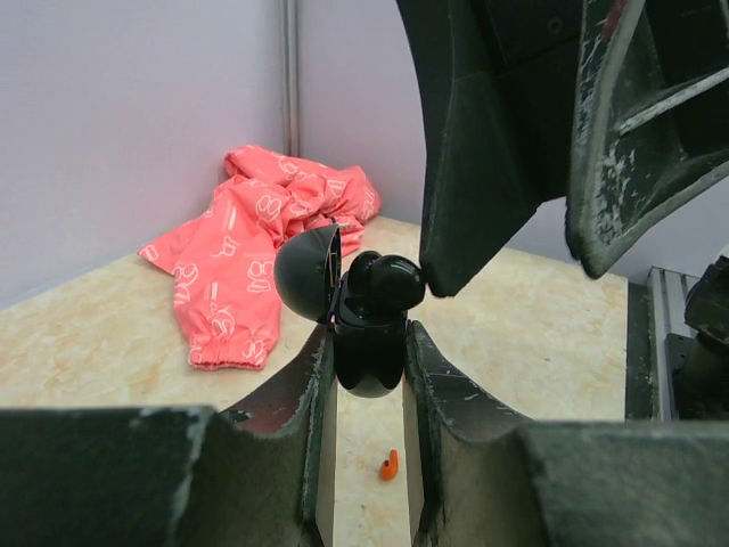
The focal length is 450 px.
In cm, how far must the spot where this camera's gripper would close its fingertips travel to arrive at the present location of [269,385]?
6.1

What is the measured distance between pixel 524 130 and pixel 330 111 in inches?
31.37

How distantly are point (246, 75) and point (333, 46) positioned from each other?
0.172m

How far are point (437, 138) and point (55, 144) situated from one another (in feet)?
2.016

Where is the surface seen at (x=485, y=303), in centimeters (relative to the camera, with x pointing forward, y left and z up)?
(61.9, -16.0, -4.1)

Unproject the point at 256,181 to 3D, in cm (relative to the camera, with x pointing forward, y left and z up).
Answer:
(70.1, 17.9, 14.6)

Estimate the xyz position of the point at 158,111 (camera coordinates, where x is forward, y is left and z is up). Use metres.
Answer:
(0.675, 0.323, 0.249)

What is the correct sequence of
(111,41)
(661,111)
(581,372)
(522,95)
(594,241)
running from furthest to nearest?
(111,41)
(581,372)
(522,95)
(661,111)
(594,241)

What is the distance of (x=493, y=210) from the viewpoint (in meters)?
0.136

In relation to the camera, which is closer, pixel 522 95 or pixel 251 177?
pixel 522 95

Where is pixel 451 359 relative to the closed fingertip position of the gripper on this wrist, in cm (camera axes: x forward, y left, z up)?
(36.5, -9.3, -7.9)

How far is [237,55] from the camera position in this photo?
77.5 centimetres

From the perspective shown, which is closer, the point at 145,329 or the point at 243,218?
the point at 145,329

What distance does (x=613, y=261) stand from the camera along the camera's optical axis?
0.090 meters

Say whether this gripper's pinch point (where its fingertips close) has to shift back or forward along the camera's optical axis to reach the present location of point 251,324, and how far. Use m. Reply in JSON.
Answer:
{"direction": "forward", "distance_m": 0.349}

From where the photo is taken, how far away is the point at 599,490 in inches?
1.21

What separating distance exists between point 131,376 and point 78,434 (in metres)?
0.493

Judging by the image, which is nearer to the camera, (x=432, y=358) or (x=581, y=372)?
(x=432, y=358)

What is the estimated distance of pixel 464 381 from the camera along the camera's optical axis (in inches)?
3.77

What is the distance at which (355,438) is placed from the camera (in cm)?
41.0

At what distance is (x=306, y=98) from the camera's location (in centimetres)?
90.7

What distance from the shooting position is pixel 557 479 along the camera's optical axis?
0.034 metres

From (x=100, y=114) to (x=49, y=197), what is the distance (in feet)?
0.430

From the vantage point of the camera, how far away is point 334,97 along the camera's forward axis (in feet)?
2.878

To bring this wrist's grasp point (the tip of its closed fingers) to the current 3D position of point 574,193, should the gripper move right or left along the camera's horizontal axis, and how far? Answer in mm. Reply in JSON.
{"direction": "right", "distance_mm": 40}

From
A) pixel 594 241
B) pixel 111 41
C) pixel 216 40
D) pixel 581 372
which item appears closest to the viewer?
pixel 594 241

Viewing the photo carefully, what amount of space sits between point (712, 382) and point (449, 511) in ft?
1.691
